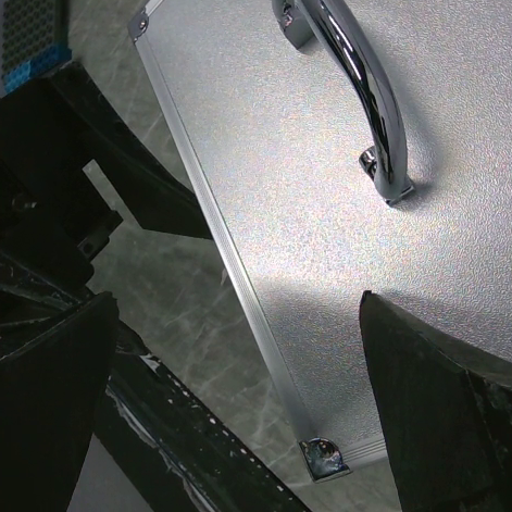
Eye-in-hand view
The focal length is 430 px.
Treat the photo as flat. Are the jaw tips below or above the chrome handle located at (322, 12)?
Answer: below
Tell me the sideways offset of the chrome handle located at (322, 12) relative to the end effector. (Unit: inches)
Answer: right 1.0 inches
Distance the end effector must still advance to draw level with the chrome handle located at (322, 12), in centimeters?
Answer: about 5.5 centimeters
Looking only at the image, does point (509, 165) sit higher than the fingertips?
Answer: yes
